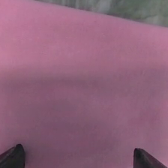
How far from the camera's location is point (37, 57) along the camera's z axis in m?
0.138

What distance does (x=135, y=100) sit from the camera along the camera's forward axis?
15.4cm

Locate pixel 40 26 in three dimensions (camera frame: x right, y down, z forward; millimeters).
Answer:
(-19, -25, 135)

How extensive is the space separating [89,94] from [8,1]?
5.6cm

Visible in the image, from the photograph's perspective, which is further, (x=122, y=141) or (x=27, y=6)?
(x=122, y=141)

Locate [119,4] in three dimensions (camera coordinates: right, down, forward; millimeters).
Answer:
(17, -36, 141)

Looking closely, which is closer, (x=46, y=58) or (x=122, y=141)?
(x=46, y=58)

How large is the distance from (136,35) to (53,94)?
49 millimetres

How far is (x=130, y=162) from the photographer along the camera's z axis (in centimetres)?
16.4

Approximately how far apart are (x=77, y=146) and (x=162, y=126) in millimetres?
49

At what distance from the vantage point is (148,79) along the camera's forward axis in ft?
0.499

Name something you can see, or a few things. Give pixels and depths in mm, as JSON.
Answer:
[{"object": "pink cloth", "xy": [89, 72], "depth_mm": 144}]

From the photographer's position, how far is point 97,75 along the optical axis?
146 millimetres

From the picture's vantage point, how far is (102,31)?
14.1 centimetres

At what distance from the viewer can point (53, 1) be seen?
135 millimetres

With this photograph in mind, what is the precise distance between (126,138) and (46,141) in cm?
4.4

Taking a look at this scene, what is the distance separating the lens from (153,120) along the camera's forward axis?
0.522 ft
